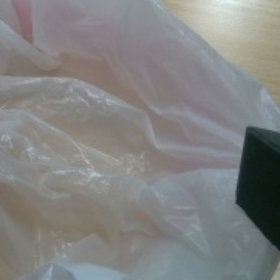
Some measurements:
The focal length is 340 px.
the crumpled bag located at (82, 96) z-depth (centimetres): 16.6
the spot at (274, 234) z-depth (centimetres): 8.7
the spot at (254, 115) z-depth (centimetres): 15.4
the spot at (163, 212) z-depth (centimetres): 12.9
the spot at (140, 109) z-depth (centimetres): 17.4
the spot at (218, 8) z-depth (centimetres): 27.1
